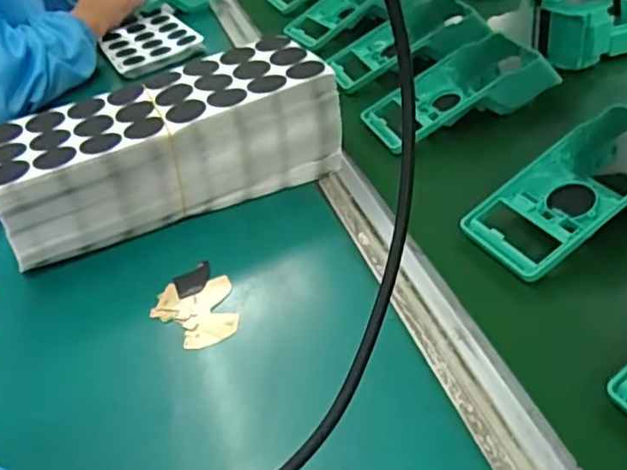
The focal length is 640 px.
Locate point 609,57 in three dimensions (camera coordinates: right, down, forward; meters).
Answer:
(0.319, -0.192, 0.694)

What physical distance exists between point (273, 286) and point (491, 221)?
18.8 cm

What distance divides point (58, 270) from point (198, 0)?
1.960 feet

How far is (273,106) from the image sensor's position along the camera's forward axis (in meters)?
0.550

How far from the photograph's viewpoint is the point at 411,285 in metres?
0.479

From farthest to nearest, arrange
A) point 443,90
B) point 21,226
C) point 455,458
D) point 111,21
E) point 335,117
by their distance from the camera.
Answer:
point 111,21 > point 443,90 > point 335,117 > point 21,226 > point 455,458

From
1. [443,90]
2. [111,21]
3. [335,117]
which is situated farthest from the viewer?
[111,21]

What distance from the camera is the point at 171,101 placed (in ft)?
1.841

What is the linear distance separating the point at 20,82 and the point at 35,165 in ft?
0.994

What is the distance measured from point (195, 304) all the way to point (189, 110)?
169mm

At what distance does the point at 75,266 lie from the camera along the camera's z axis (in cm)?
55.0

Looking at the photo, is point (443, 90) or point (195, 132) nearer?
point (195, 132)

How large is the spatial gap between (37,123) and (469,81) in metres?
0.447

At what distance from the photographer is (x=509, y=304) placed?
47.6cm

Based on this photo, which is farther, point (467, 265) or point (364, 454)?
point (467, 265)

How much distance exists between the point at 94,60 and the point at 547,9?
566mm

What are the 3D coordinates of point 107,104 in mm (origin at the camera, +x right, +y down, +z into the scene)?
(-186, -118, 569)

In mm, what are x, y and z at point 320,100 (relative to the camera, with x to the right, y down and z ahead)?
(6, -120, 566)

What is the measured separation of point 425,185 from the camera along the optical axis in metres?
0.603

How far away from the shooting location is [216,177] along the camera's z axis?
56.3 cm

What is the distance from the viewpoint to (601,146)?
0.548 meters

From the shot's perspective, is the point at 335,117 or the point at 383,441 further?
the point at 335,117

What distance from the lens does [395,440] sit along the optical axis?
0.384 m
